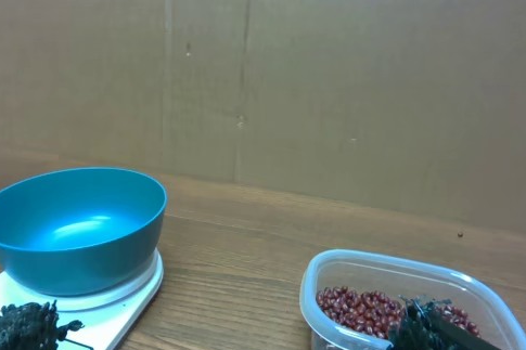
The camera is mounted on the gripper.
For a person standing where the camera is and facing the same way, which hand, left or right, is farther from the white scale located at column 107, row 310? right
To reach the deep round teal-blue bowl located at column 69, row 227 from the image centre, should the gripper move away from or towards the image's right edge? away from
